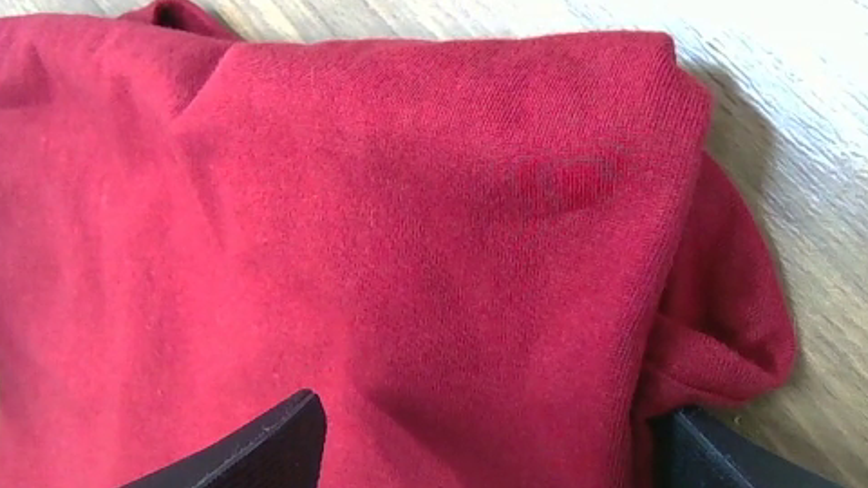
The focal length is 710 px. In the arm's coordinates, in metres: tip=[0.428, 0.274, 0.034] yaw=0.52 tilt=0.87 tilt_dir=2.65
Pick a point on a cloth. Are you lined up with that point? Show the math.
Cloth: pixel (481, 243)
Going straight down, the gripper lands at: (484, 404)
Gap right in the image ≈ 0.002 m
Gap up in the image ≈ 0.034 m
Image right, in the arm's axes = (cos(yaw), sin(yaw)) = (cos(0.52), sin(0.52)) = (0.868, 0.497)
Image up, in the arm's axes = (-sin(yaw), cos(yaw)) = (-0.497, 0.868)
Move = gap right * image right + gap up * image up = 0.002 * (0.868, 0.497) + 0.034 * (-0.497, 0.868) = (-0.015, 0.031) m
Goal = tip + move = (0.428, 0.274) + (-0.015, 0.031) = (0.413, 0.305) m
Distance to move = sqrt((-0.015)^2 + 0.031^2) = 0.034 m
Lined up (within 0.02 m)? 0.034 >= 0.02, so no
